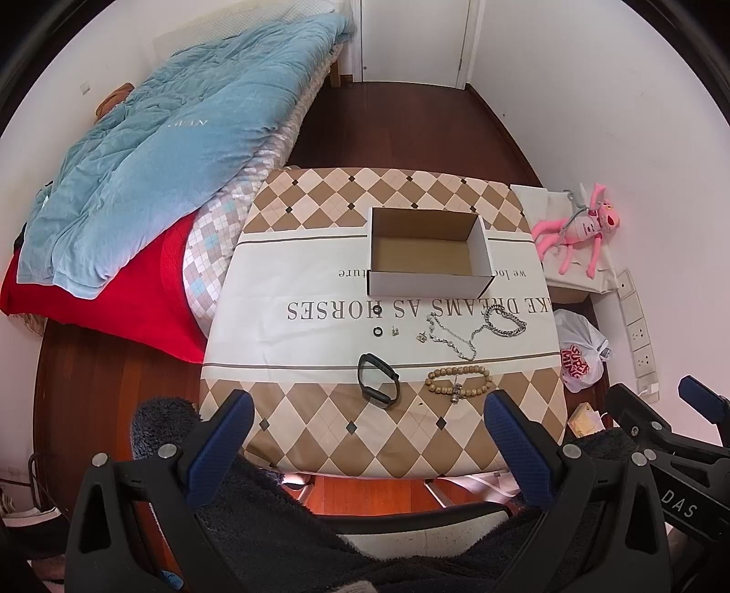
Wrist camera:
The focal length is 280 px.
In camera coordinates, the spot at (420, 506) has a depth of 0.652 metres.
Relative to the camera, the spot at (359, 87) sits at a depth of 1.696 metres.
The Euclidean distance from the spot at (359, 87) to the spot at (553, 234) measures 1.883 metres.
The camera sees the spot at (582, 363) at a depth of 0.634 metres.
Out of the spot at (477, 148) and the spot at (350, 250), the one further from the camera is the spot at (477, 148).
Looking through the camera, the spot at (559, 390) is about 0.360 metres away.
The estimated depth of the spot at (553, 234) from the camera is 0.796 metres.
